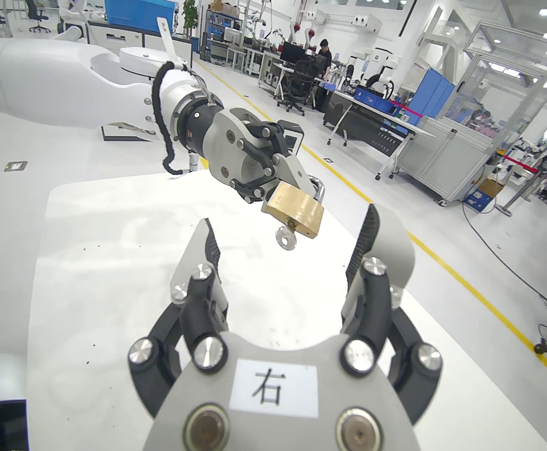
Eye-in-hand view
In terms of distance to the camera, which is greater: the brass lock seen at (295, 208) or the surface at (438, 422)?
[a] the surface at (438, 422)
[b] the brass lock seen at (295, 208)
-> a
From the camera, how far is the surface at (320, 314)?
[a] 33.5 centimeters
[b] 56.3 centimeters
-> a
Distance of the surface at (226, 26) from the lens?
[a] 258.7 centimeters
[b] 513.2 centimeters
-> b
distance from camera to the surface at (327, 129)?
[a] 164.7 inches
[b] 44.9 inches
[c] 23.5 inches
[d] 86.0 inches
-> a
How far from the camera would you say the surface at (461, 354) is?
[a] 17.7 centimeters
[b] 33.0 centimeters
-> b
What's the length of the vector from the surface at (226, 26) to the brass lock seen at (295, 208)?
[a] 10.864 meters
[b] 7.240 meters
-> b
